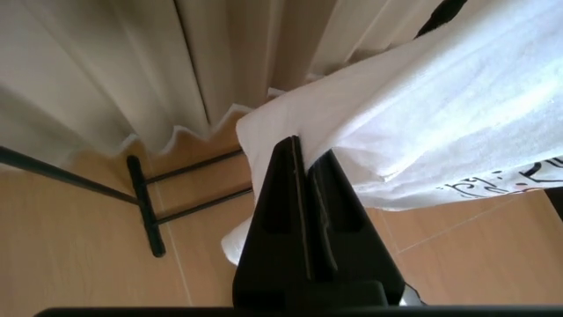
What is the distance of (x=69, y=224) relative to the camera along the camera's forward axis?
3.533 feet

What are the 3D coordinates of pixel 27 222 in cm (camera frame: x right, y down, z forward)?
(-95.0, 24.4, 106.3)

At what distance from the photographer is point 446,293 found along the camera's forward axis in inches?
45.83

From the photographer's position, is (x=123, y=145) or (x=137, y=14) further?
(x=123, y=145)

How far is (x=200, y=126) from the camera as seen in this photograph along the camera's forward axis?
1089 millimetres

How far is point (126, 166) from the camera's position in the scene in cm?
112.9

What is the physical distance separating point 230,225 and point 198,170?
0.870 feet

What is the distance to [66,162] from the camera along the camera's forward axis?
1072 millimetres

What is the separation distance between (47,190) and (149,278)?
540 mm

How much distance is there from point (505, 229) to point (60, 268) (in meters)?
1.835

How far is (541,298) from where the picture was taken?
1203 millimetres

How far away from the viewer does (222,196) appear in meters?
1.165

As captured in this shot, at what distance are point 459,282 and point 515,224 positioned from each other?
0.399 meters

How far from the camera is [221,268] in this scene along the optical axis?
1.092 m

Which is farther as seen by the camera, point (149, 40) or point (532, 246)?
point (532, 246)

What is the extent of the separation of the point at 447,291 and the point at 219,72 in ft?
4.054

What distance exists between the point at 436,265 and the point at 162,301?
1105mm

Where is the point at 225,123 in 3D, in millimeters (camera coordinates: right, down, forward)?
(-238, -150, 1256)

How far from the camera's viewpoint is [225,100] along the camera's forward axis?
1.108 m

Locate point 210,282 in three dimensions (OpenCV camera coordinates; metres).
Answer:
(-0.261, 0.469, 1.070)
